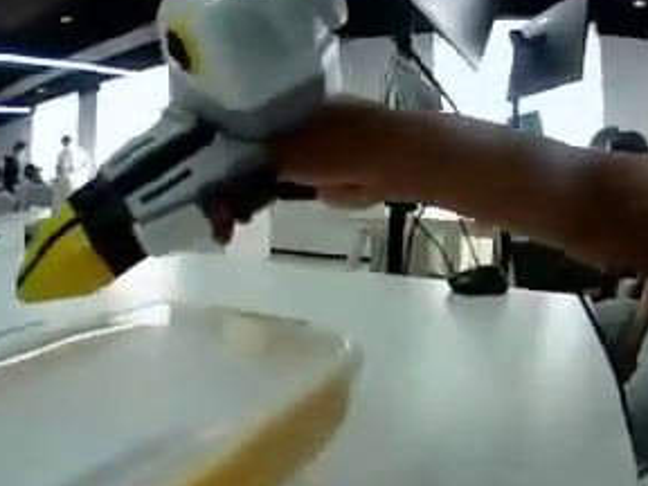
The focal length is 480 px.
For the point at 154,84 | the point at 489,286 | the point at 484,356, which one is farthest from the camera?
the point at 154,84

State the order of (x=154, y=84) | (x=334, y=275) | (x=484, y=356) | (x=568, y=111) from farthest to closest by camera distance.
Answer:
(x=154, y=84) → (x=568, y=111) → (x=334, y=275) → (x=484, y=356)

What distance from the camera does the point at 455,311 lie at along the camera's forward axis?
55.7 centimetres

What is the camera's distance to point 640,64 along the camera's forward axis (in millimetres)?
3591

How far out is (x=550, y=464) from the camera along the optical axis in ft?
0.741

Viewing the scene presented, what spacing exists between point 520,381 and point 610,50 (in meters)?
4.724

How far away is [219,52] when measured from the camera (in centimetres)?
17.0

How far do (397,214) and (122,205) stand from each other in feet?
2.881

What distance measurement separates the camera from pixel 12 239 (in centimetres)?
218.9

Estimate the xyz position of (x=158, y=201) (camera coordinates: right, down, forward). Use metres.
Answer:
(-0.071, -0.019, 0.194)

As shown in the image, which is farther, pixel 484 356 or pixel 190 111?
pixel 484 356

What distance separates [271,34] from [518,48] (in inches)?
73.50

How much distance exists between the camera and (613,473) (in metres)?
0.208

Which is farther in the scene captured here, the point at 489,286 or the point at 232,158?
the point at 489,286

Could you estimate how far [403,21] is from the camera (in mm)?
947

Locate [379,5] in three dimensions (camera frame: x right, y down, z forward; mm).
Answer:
(583, -2552, 4601)

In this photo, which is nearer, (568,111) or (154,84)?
(568,111)

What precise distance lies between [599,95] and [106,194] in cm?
473.5

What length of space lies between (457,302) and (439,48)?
178.62 inches

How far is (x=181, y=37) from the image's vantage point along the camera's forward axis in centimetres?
17.6

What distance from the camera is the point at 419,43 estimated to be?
461.4cm

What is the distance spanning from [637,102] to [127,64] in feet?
18.817

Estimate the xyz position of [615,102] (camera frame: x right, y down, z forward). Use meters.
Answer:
(2.757, -1.406, 3.764)
